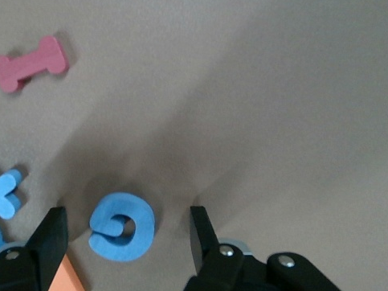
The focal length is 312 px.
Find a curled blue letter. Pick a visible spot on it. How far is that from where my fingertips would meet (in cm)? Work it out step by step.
Where the fingertips would meet: at (127, 219), depth ≈ 16.4 cm
Curled blue letter: at (123, 226), depth ≈ 14.8 cm
Ahead = object depth − fingertip depth = 14.8 − 16.4 = -1.6 cm
Right of the fingertips ≈ -0.1 cm
Down from the fingertips ≈ -0.2 cm
Straight-line distance = √(ahead² + right² + down²) = √((-1.6)² + (-0.1)² + (-0.2)²) = 1.6 cm
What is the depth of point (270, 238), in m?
0.155
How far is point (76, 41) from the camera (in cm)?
14.5
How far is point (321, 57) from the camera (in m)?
0.145
